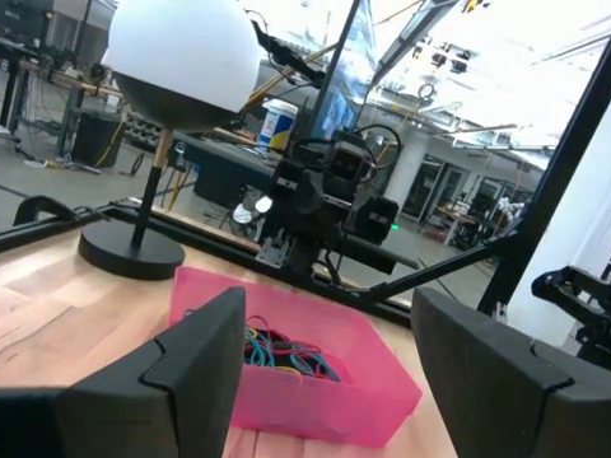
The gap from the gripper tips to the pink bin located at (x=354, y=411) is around 32 centimetres.
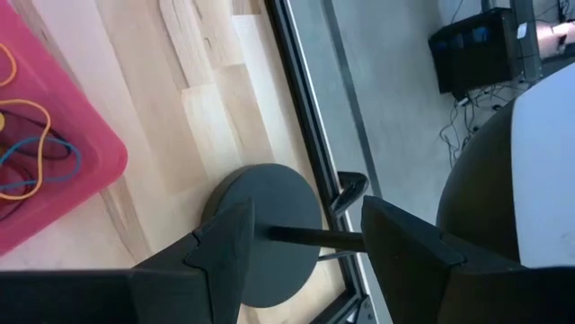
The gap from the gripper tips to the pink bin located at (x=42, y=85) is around 25 centimetres.
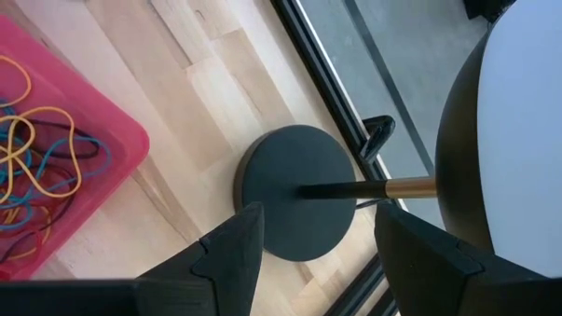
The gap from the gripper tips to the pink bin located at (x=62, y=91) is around 26 centimetres.
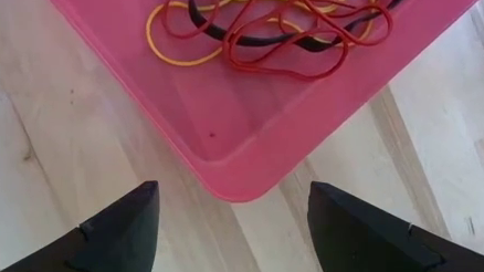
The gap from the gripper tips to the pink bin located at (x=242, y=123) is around 12 centimetres.
